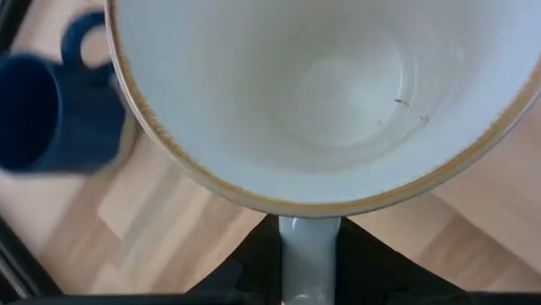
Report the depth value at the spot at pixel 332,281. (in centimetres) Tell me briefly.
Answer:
The spot at pixel 332,281 sits about 8.5 centimetres away.
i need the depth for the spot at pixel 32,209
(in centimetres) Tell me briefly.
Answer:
I'd say 40.1 centimetres.
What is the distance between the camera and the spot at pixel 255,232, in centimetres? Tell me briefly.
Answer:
8.8 centimetres or so.
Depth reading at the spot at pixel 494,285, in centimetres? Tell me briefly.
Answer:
Maybe 23.0 centimetres.
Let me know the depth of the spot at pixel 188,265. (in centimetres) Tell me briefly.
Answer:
Maybe 32.1 centimetres.
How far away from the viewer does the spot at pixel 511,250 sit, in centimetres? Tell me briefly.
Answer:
Estimated at 19.3 centimetres.
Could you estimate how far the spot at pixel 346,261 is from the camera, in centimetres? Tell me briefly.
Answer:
Depth: 7.6 centimetres.
